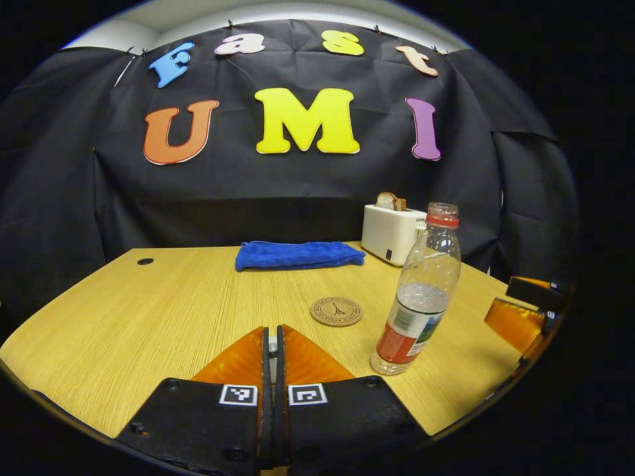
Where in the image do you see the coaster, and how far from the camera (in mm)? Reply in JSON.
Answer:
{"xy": [336, 311], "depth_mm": 332}

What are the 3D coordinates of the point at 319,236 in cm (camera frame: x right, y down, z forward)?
(0.6, -0.6, 69.8)

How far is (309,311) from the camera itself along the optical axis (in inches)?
13.13

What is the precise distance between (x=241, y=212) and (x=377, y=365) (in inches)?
23.16

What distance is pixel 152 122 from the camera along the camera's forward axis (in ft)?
1.647

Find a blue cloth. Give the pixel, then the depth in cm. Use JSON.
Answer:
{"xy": [299, 255], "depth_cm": 52.6}

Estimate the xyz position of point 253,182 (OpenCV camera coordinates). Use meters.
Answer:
(-0.191, -0.198, 0.609)

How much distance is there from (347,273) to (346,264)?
0.058m

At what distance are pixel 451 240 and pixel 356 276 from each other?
340mm

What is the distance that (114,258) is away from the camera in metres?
0.553

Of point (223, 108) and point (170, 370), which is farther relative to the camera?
point (223, 108)

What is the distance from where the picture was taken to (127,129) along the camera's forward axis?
18.27 inches

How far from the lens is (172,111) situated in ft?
1.697

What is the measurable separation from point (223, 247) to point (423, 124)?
899 mm

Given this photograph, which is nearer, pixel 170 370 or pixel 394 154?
pixel 170 370

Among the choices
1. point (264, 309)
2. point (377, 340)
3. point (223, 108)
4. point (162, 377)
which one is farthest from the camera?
point (223, 108)

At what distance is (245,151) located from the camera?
1.937 ft

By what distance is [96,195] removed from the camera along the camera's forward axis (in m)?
0.459

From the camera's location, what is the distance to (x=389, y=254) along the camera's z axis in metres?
0.546
